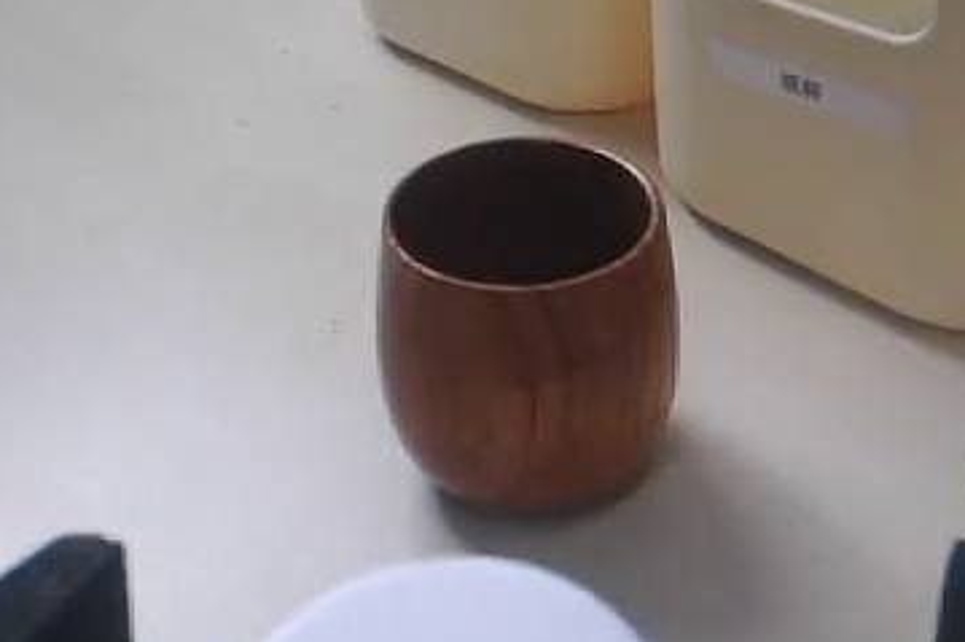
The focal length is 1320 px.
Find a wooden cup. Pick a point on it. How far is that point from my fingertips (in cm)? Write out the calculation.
Where the fingertips would meet: at (539, 629), depth ≈ 12.0 cm
Wooden cup: at (517, 425), depth ≈ 30.1 cm
Ahead = object depth − fingertip depth = 30.1 − 12.0 = 18.1 cm
Right of the fingertips ≈ -0.6 cm
Down from the fingertips ≈ 0.2 cm
Total distance = √(ahead² + right² + down²) = √(18.1² + (-0.6)² + 0.2²) = 18.1 cm
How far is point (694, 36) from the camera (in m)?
0.40
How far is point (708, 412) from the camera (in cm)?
36.5
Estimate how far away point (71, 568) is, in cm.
10.7
